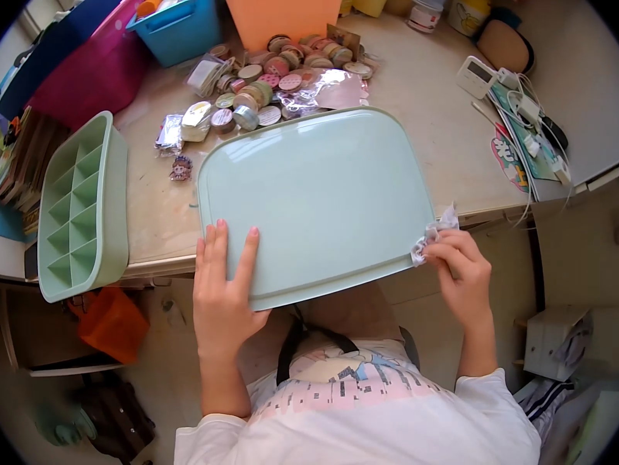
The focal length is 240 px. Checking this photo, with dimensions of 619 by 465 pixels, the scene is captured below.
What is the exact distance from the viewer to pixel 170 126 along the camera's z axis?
1.030 ft

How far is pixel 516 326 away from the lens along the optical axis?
90.7cm

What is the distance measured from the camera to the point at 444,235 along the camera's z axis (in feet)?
0.916

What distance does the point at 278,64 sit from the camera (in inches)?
12.05

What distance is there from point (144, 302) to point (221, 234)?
3.374 feet

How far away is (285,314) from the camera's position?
53.6 centimetres

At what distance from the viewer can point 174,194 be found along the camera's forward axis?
30.6 centimetres

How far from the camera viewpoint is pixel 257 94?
30.1cm

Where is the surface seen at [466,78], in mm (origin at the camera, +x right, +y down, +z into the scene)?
(332, -327, 341)

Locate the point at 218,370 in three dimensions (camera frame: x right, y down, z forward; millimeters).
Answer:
(-118, 178, 255)

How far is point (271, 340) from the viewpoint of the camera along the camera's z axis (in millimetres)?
460

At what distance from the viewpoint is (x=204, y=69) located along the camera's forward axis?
0.299m

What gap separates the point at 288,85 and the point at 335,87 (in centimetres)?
7.1

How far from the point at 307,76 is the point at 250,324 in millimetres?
364

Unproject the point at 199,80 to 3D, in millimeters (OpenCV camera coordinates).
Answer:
(-182, -252, 304)
